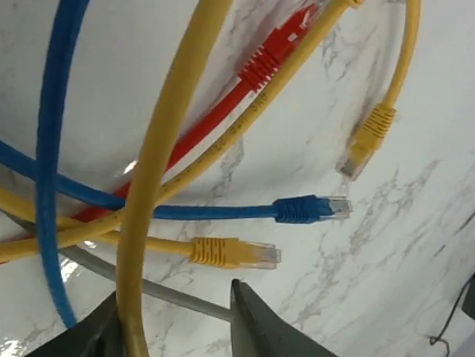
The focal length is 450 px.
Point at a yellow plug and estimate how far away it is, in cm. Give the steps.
Position in the image: (367, 138)
Endpoints: (343, 174), (388, 107)
Span in the image = sqrt((388 - 343)**2 + (174 - 107)**2) = 81 px
Physical span ~ 4.3 cm
Depth = focal length * physical span / span in the image = 450 * 4.3 / 81 = 23.9 cm
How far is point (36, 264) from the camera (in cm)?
17.9
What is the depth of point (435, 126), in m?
0.293
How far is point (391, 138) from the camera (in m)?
0.271
